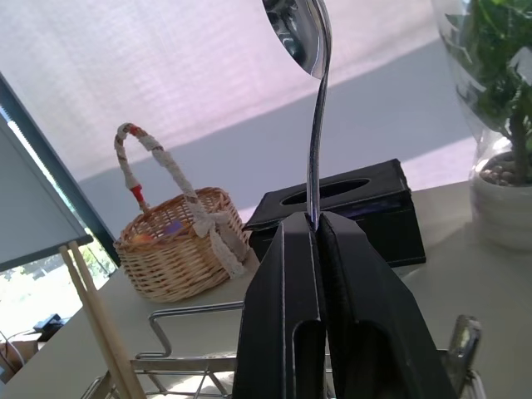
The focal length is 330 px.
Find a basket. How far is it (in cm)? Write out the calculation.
Pixel: (170, 266)
Edge pixels: (130, 124), (201, 291)
Apparent size = sqrt((201 - 130)^2 + (291 - 124)^2) = 181 px
True size ≈ 25.4 cm
Depth = focal length * true size / apparent size = 330 * 25.4 / 181 = 46.3 cm
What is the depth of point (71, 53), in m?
0.76
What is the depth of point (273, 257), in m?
0.07
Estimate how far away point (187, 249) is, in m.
0.44
